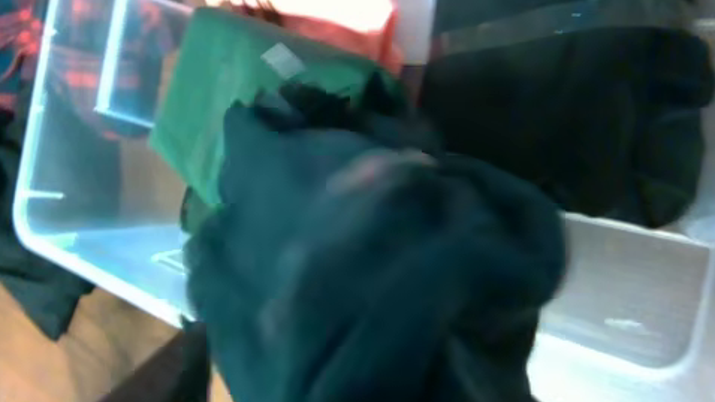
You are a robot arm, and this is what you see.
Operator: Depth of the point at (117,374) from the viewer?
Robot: Around 44.7 cm.
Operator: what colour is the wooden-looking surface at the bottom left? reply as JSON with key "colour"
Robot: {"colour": "brown"}
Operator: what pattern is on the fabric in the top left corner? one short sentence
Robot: It has a red and dark plaid check.
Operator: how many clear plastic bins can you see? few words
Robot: two bins
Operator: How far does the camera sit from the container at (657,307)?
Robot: Around 24.9 cm.
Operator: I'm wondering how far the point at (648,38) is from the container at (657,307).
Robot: Around 13.2 cm.
